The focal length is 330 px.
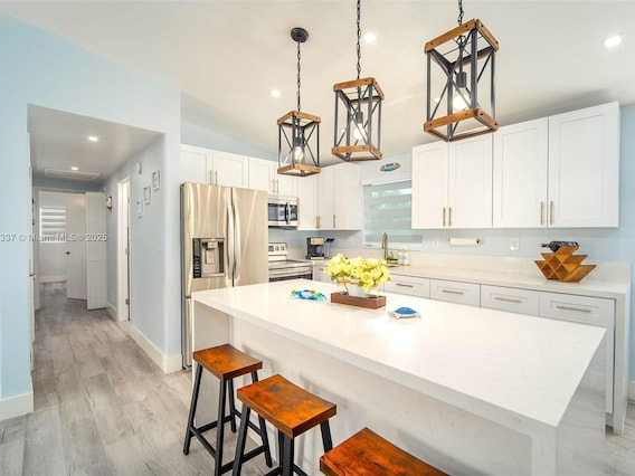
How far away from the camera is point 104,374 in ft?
10.2

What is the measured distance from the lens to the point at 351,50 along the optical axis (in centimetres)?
246

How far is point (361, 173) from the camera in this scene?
15.0 ft

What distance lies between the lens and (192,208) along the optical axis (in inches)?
127

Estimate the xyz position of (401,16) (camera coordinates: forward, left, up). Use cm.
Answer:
(205, -53, 140)

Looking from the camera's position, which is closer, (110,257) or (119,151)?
(119,151)

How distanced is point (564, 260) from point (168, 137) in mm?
3625

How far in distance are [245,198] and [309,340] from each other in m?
2.57

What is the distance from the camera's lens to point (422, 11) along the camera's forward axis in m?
1.99

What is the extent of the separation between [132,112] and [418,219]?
9.79 ft

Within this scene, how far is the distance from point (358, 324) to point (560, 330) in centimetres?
83

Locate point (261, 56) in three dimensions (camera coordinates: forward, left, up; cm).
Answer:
(268, 46, 149)

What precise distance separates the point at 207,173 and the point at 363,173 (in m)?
2.07

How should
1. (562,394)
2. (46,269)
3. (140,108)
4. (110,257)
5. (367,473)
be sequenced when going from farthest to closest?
1. (46,269)
2. (110,257)
3. (140,108)
4. (367,473)
5. (562,394)

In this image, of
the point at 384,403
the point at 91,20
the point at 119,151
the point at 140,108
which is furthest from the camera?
the point at 119,151

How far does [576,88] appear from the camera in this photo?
246 cm

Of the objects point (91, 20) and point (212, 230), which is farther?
point (212, 230)

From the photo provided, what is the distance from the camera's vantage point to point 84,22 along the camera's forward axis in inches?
95.6

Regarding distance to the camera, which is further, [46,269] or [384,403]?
[46,269]

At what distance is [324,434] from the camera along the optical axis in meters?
1.36

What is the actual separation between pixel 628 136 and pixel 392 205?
7.51ft

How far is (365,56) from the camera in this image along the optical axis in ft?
8.07

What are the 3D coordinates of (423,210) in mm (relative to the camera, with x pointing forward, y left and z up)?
(3511, -1143, 296)
